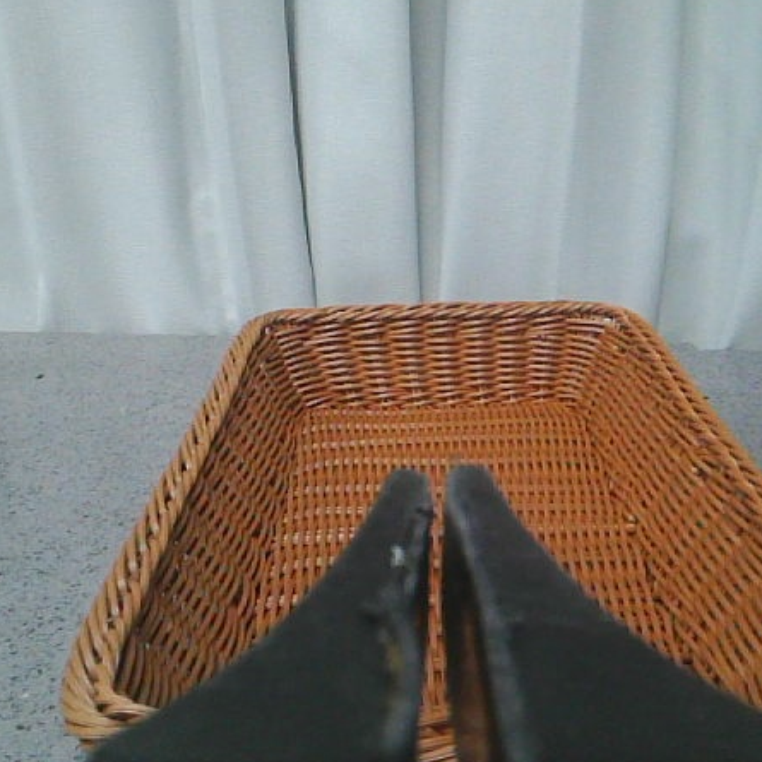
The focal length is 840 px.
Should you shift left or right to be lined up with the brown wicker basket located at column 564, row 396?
right
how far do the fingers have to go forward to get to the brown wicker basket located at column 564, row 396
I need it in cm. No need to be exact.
38 centimetres
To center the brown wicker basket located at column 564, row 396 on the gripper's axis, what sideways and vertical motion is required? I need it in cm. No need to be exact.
9 centimetres to the right, 15 centimetres down
